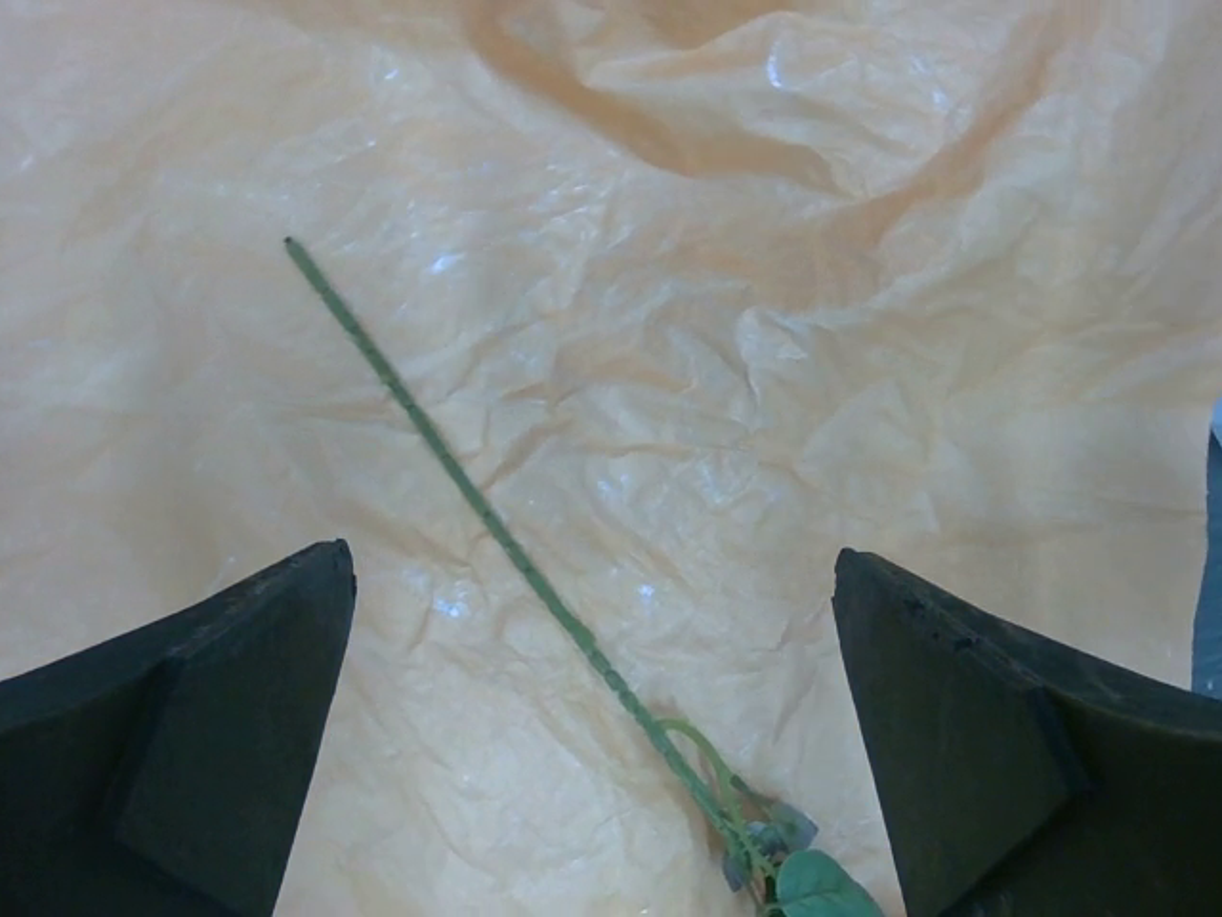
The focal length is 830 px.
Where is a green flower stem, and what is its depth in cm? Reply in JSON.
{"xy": [568, 619], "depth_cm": 31.6}
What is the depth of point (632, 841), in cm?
31.7
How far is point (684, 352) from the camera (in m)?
0.32
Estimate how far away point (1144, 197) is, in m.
0.31
